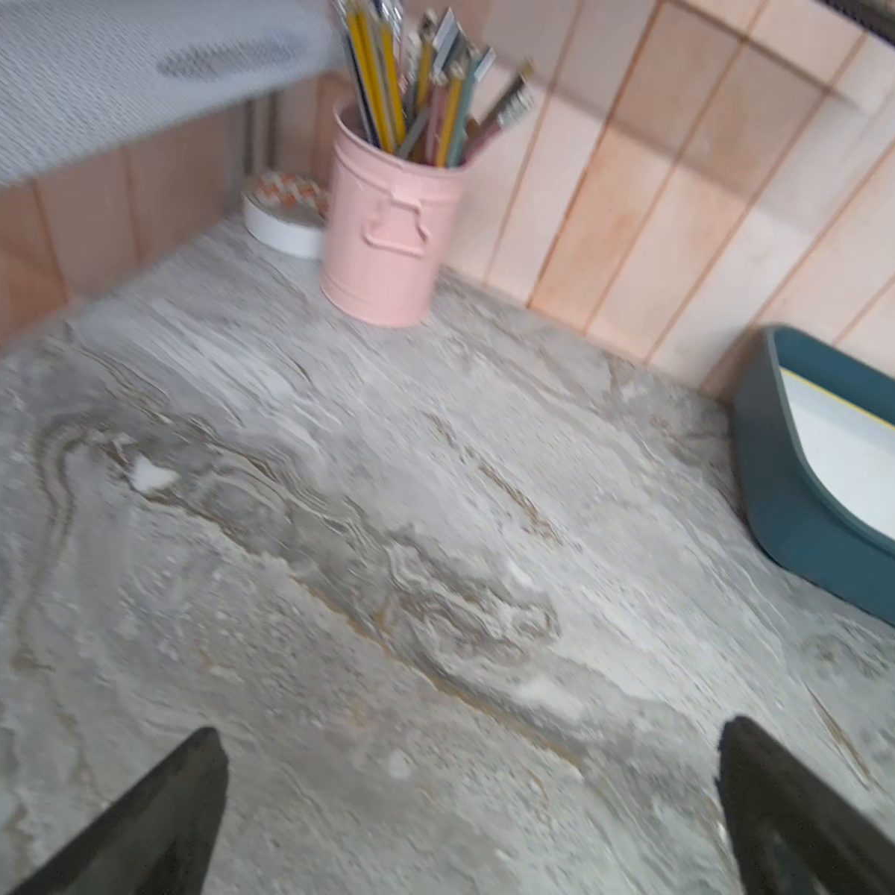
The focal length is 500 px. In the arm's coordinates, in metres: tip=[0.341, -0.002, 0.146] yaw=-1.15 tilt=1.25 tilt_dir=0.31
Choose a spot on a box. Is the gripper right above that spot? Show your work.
Box: pixel (886, 576)
Spot straight below the gripper: (361, 854)
Offset right in the image ≈ 0.305 m
Offset up in the image ≈ 0.140 m
Image right, in the arm's axes = (cos(yaw), sin(yaw)) = (cos(-1.15), sin(-1.15)) = (0.408, -0.913)
Image up, in the arm's axes = (-sin(yaw), cos(yaw)) = (0.913, 0.408)
Move = offset right * image right + offset up * image up = 0.305 * (0.408, -0.913) + 0.140 * (0.913, 0.408) = (0.252, -0.221) m
New position = tip + move = (0.341, -0.002) + (0.252, -0.221) = (0.593, -0.223) m
Distance to move = sqrt(0.252^2 + (-0.221)^2) = 0.335 m
Lined up (within 0.02 m)? 0.335 >= 0.02, so no
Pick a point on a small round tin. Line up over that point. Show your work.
Small round tin: pixel (283, 221)
Spot straight below the gripper: (361, 854)
Offset right in the image ≈ -0.122 m
Offset up in the image ≈ 0.368 m
Image right, in the arm's axes = (cos(yaw), sin(yaw)) = (cos(-1.15), sin(-1.15)) = (0.408, -0.913)
Image up, in the arm's axes = (-sin(yaw), cos(yaw)) = (0.913, 0.408)
Move = offset right * image right + offset up * image up = -0.122 * (0.408, -0.913) + 0.368 * (0.913, 0.408) = (0.286, 0.262) m
New position = tip + move = (0.341, -0.002) + (0.286, 0.262) = (0.627, 0.260) m
Distance to move = sqrt(0.286^2 + 0.262^2) = 0.388 m
Lined up to begin with (within 0.02 m)? 0.388 >= 0.02, so no
